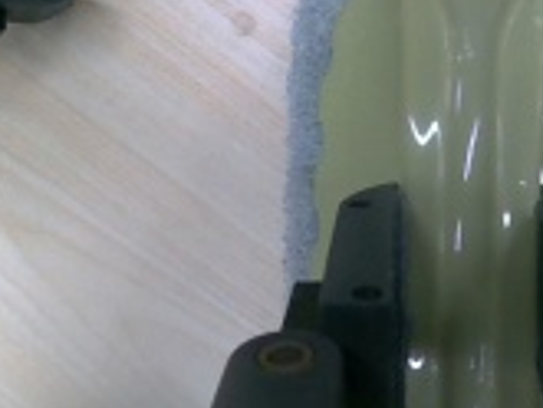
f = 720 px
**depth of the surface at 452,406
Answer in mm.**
98 millimeters

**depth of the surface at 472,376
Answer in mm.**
97 millimeters

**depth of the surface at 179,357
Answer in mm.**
192 millimeters

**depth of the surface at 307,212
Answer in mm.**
132 millimeters

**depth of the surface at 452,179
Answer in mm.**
101 millimeters

